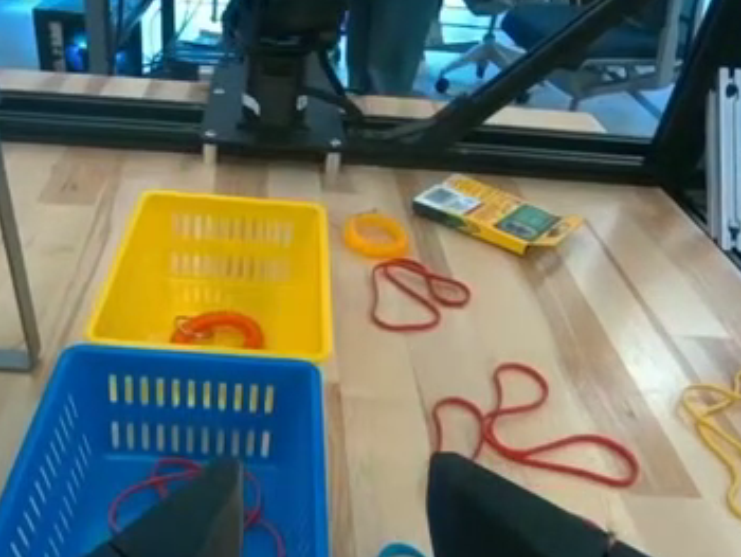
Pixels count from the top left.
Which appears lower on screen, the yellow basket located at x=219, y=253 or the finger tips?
the finger tips
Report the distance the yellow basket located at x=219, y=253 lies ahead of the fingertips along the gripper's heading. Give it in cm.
33.8 cm
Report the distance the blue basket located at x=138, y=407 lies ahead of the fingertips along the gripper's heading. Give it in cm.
19.3 cm
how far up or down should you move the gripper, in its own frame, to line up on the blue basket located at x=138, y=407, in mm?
down: 71 mm
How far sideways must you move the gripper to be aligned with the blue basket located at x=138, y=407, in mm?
left: 77 mm
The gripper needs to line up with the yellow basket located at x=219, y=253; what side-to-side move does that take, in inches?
left: 2.0 in
